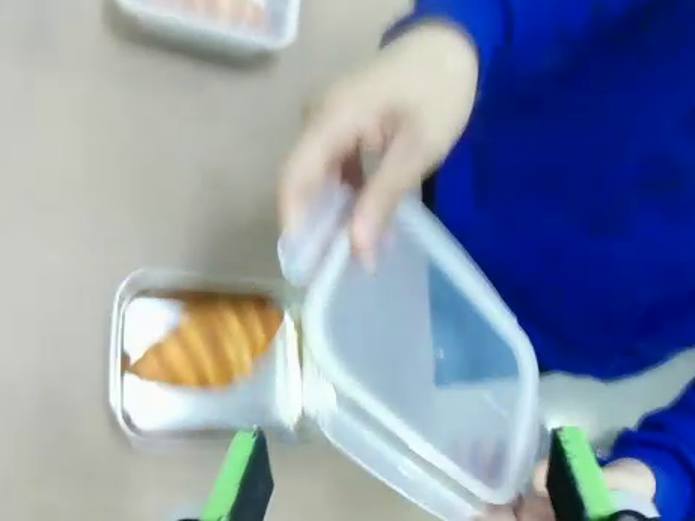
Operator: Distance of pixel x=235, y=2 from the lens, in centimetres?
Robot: 51 cm from the camera.
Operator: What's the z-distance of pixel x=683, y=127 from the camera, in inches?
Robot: Depth: 14 in.
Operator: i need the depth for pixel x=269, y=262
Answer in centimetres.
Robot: Estimated at 52 cm.
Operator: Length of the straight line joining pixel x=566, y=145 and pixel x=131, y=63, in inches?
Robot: About 16 in apart.
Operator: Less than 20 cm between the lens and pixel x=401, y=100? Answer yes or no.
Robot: no
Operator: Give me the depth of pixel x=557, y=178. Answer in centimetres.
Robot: Close to 47 cm.
